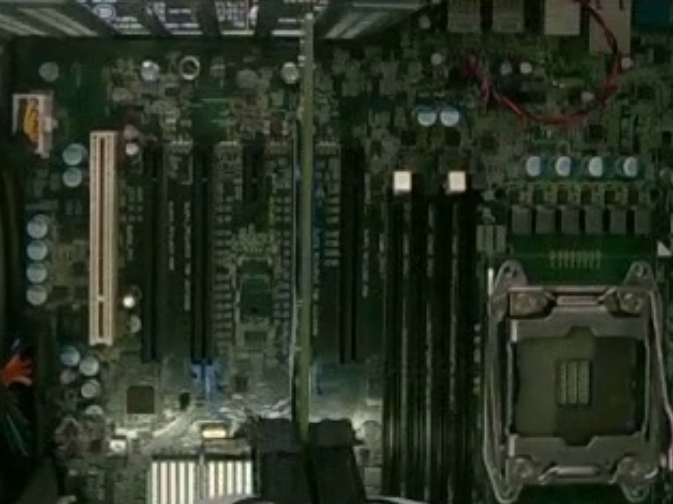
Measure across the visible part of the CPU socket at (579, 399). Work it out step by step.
Physical size ≈ 8.3 cm
Opposite edges: (579, 286), (579, 483)
Apparent size = 483 − 286 = 197 px
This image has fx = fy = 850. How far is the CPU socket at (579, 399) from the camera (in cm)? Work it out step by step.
Depth = focal length × physical size ÷ apparent size = 850 × 8.3 ÷ 197 = 35.8 cm
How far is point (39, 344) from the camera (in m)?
0.334
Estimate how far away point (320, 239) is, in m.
0.352
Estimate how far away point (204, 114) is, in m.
0.351
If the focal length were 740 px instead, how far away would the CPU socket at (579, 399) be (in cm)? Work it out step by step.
Depth = focal length × physical size ÷ apparent size = 740 × 8.3 ÷ 197 = 31.2 cm
